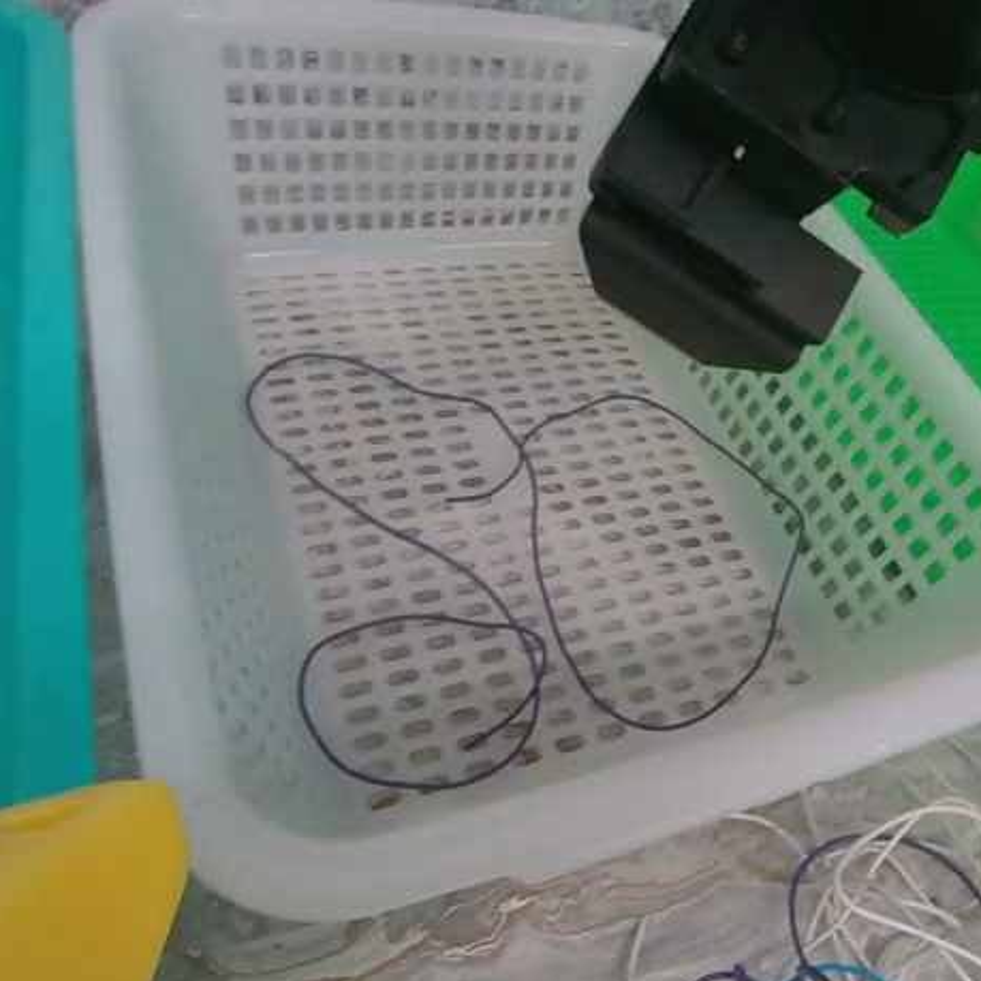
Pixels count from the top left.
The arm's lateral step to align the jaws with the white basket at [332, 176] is 0.12 m to the left.
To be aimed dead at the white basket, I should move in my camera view up.
